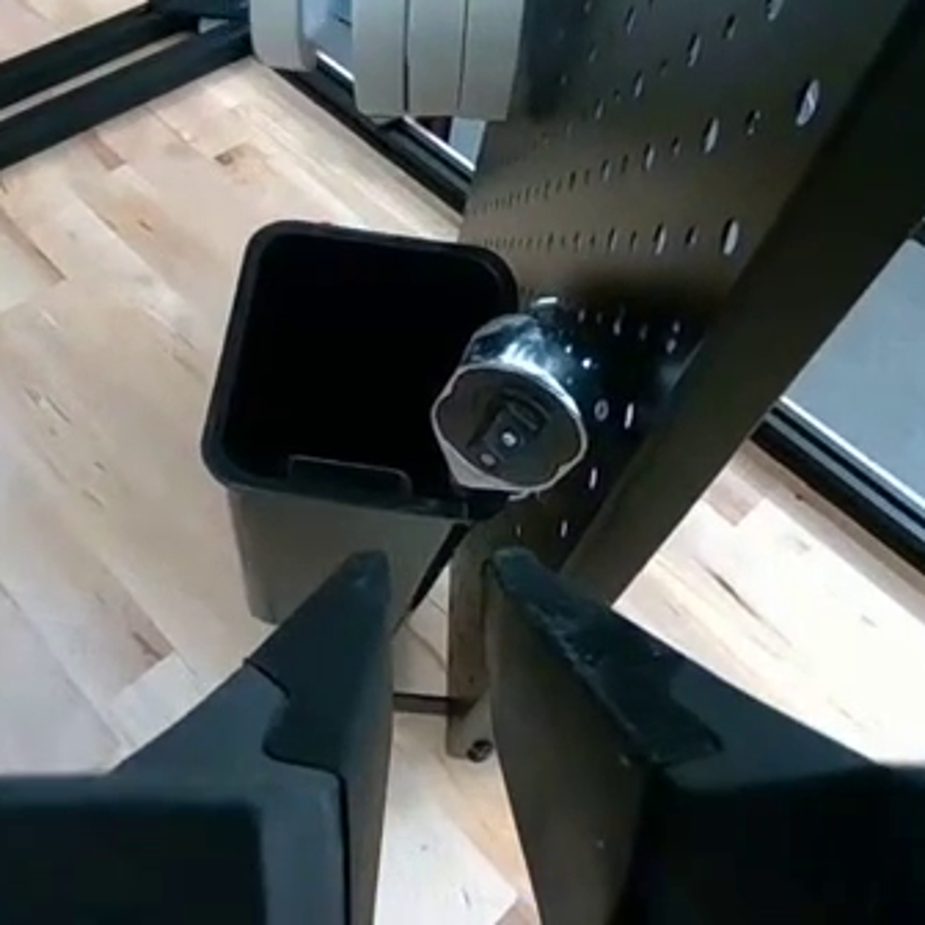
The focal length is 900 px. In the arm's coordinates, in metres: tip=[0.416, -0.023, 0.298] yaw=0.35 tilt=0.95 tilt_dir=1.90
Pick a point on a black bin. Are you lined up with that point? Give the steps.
Black bin: pixel (353, 406)
Going straight down, the gripper lands at: (357, 896)
Gap right in the picture ≈ -0.006 m
Gap up in the picture ≈ 0.167 m
Picture right, in the arm's axes = (cos(yaw), sin(yaw)) = (cos(0.35), sin(0.35)) = (0.939, 0.343)
Picture up, in the arm's axes = (-sin(yaw), cos(yaw)) = (-0.343, 0.939)
Move = gap right × picture right + gap up × picture up = -0.006 × (0.939, 0.343) + 0.167 × (-0.343, 0.939) = (-0.063, 0.155) m
Target = tip + move = (0.416, -0.023) + (-0.063, 0.155) = (0.353, 0.132) m
Distance to move = √((-0.063)² + 0.155²) = 0.167 m
Lined up (within 0.02 m)? 0.167 ≥ 0.02, so no
